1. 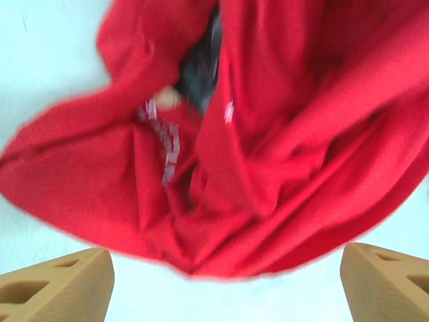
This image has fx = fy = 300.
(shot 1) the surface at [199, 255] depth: 6.8 inches
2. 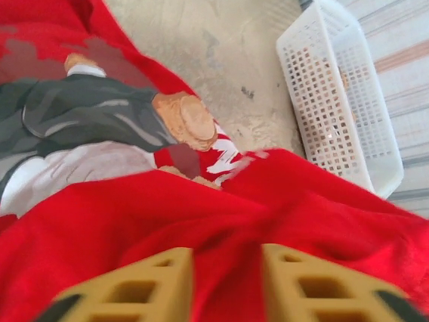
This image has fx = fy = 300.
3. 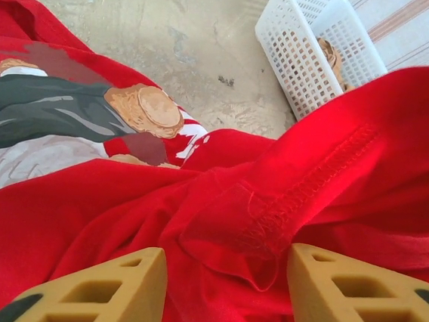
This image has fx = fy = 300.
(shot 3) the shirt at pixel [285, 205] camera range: 3.8 inches
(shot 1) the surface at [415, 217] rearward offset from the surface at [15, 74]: 6.0 inches
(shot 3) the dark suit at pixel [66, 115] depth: 8.8 inches
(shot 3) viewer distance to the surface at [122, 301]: 2.5 inches
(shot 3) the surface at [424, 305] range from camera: 2.3 inches
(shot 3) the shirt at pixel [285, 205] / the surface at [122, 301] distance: 2.2 inches
